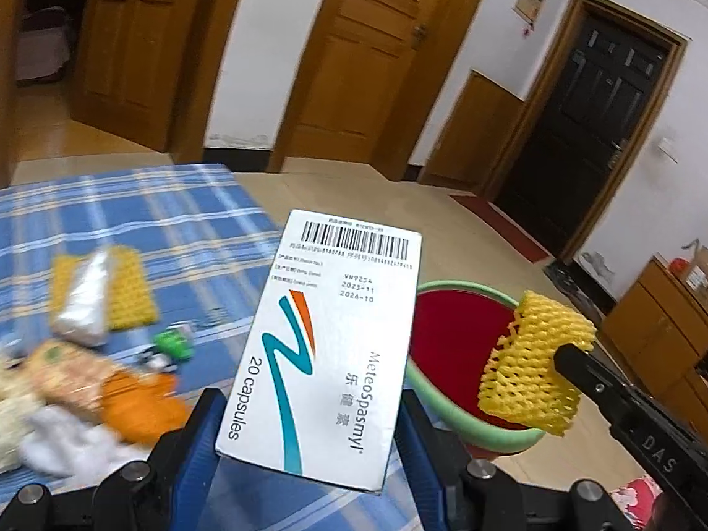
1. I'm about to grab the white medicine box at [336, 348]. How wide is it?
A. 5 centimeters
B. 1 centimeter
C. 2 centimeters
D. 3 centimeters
A
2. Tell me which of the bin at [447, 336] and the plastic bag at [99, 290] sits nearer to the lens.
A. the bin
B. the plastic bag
B
